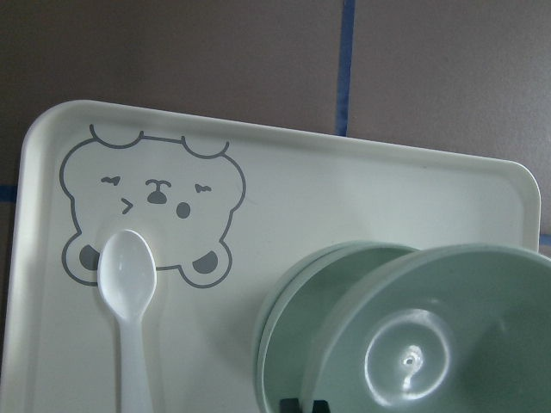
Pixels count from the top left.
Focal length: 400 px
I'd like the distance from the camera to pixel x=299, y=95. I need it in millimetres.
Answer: 284 mm
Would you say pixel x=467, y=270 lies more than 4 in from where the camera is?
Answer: yes
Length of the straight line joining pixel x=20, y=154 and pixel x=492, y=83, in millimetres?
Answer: 354 mm
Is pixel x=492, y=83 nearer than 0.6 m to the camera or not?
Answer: yes
